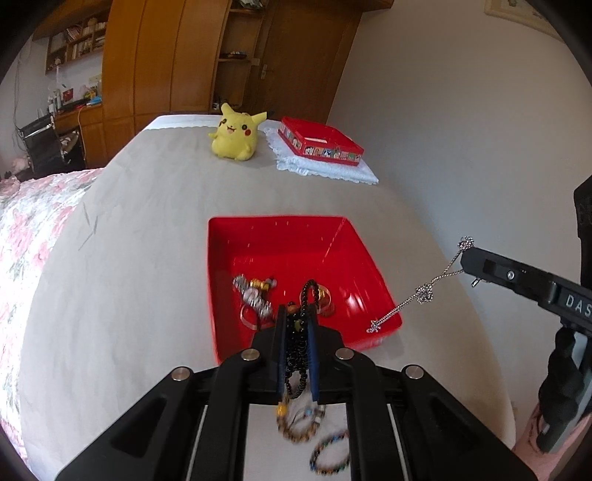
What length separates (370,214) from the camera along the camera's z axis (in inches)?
22.95

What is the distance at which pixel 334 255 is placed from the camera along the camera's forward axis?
43.9 cm

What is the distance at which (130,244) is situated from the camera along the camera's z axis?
331mm

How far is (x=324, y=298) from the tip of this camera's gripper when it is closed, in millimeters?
234

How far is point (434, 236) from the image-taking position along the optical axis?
1.148 meters

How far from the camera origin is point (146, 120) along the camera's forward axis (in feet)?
4.810

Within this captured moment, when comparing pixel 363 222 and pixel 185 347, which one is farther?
pixel 363 222

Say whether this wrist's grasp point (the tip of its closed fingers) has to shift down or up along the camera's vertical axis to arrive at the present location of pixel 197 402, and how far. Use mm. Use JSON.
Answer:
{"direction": "down", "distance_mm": 17}

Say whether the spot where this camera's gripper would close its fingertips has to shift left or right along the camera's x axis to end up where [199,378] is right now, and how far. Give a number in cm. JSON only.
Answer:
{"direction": "left", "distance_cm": 3.4}

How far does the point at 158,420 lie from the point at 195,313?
0.269 meters

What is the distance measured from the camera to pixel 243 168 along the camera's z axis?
22.85 inches

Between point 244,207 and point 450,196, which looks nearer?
point 244,207

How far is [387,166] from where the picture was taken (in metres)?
1.520

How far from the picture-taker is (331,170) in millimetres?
658

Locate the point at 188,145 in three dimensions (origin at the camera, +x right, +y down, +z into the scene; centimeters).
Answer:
(-34.6, -34.2, 61.3)

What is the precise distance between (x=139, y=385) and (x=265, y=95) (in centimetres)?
269.8

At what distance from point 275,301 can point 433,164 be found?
50.52 inches

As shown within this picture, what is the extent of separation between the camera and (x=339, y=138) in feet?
2.621

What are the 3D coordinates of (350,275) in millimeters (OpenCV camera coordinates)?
(101, 43, 410)

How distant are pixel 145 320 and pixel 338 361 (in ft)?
0.988

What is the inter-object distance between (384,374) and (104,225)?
51.1 centimetres

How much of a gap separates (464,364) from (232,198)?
2.027ft

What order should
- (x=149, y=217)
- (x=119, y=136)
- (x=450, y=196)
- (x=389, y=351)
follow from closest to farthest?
(x=389, y=351) → (x=149, y=217) → (x=450, y=196) → (x=119, y=136)

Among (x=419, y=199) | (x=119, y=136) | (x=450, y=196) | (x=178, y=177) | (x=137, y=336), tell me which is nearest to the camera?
(x=137, y=336)

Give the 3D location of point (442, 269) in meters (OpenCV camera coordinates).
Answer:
(0.388, 0.047, 0.512)

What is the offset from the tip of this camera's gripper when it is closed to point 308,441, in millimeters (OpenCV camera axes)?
(16, 202, 80)
